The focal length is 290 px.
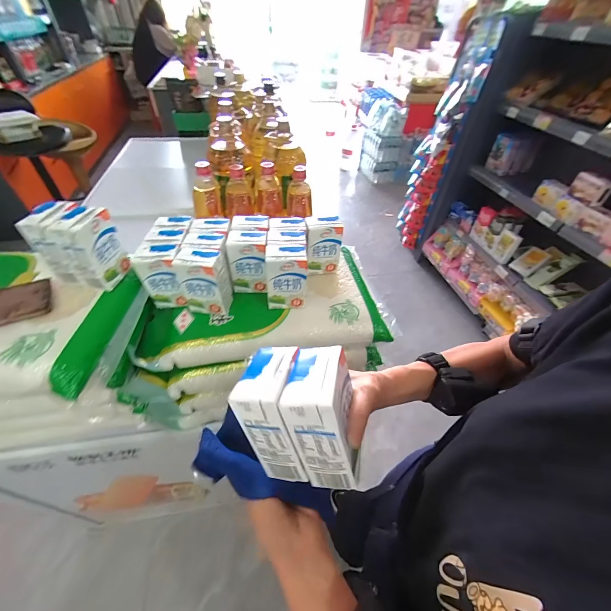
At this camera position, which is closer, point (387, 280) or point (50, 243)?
point (50, 243)

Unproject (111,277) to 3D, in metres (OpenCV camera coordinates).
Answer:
(-0.298, -0.043, 0.448)

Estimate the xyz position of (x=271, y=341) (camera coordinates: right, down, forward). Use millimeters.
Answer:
(-56, 58, 475)

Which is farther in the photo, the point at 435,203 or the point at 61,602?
the point at 435,203

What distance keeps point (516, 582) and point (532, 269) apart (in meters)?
1.814

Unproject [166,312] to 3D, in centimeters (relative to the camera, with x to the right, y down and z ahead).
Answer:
(-25.7, 1.3, 53.9)

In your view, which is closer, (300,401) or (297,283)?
(300,401)

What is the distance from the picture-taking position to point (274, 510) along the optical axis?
0.264 metres

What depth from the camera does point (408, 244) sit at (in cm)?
233.8

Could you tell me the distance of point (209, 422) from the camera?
1.968ft

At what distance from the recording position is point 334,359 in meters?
0.234

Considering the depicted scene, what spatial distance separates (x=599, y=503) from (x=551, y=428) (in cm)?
4.2

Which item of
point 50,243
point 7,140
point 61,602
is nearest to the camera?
point 50,243

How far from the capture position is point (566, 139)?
127.5 centimetres

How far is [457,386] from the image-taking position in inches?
12.05

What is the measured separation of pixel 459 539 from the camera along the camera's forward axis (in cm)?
20.2

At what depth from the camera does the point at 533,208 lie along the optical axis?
4.768 ft

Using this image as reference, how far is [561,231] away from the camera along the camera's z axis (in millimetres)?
1315

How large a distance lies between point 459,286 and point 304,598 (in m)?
1.955

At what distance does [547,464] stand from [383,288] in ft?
6.709

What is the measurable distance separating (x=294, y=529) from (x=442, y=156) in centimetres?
222.7

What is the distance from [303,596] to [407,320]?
1875 millimetres

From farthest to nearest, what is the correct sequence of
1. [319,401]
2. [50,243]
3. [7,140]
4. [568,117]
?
[7,140], [568,117], [50,243], [319,401]
